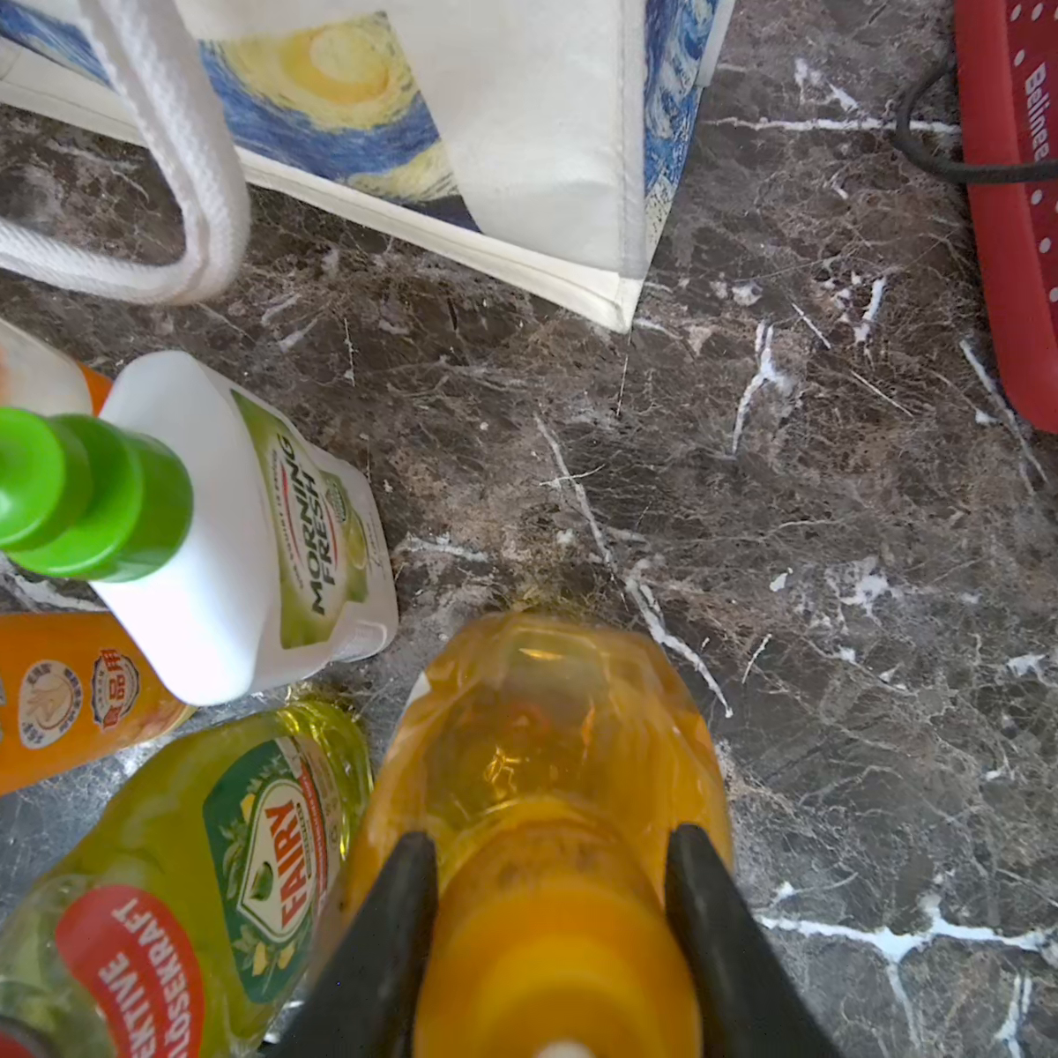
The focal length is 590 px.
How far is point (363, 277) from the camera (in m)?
0.312
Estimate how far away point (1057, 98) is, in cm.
28.0
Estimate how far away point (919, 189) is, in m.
0.340
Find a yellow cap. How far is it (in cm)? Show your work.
Pixel: (587, 923)
Opposite edges: (433, 938), (674, 938)
Size in pixels = 674 - 433 = 241 px
Physical size: about 3.0 cm
Distance = focal length * physical size / size in pixels = 590 * 3.0 / 241 = 7.3 cm
